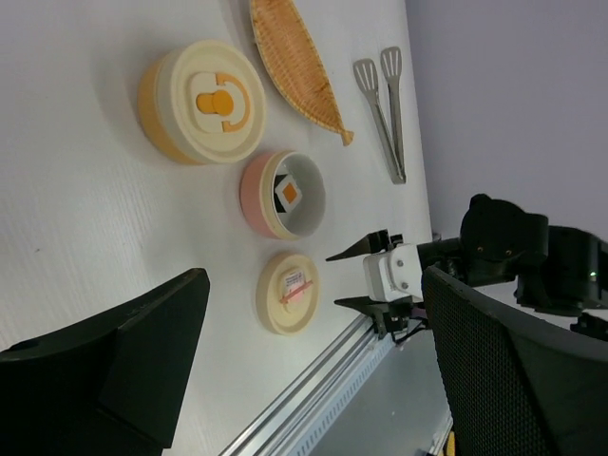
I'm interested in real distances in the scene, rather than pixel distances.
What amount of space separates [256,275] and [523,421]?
42.8 centimetres

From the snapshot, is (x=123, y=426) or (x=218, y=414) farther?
(x=218, y=414)

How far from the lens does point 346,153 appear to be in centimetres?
65.0

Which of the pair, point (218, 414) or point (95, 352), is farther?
point (218, 414)

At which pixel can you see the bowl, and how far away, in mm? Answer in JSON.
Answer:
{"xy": [283, 193], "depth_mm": 473}

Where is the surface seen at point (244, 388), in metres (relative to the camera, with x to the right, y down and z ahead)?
(-0.083, 0.205, 0.475)

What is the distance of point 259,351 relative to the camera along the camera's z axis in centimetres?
49.3

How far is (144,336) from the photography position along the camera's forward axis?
0.097 metres

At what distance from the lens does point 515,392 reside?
0.257ft

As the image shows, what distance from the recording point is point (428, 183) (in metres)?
0.982

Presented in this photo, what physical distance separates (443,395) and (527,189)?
2.052ft

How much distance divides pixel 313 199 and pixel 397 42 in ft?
1.645

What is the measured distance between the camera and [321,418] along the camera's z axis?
1.980ft

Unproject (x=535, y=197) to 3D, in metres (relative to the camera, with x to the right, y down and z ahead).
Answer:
(0.524, -0.073, 0.850)

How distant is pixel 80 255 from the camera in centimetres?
32.0

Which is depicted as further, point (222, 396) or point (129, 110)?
point (222, 396)

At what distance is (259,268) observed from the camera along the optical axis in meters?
0.492

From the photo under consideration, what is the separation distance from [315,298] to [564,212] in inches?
25.06
